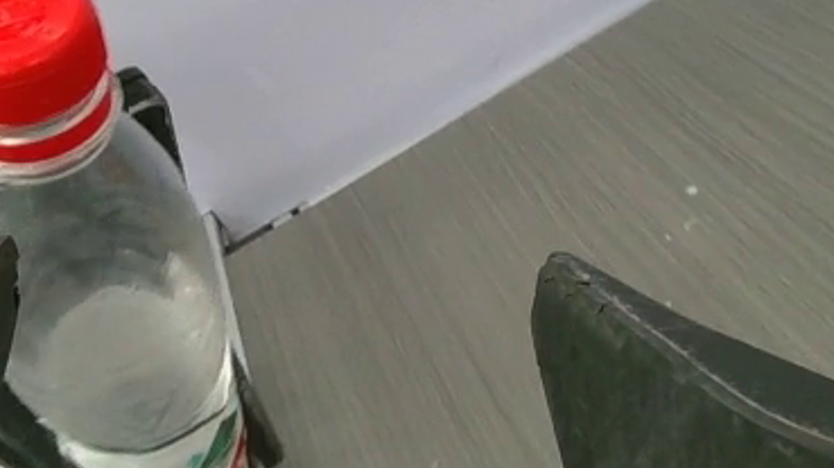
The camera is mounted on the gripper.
> What's the left-right separation from the fingertips to the red cap at (14,46)?
About 1.7 inches to the left, I think.
> How far is it, along the gripper's heading, from the fingertips to the red cap at (14,46)?
Around 1.0 inches forward.
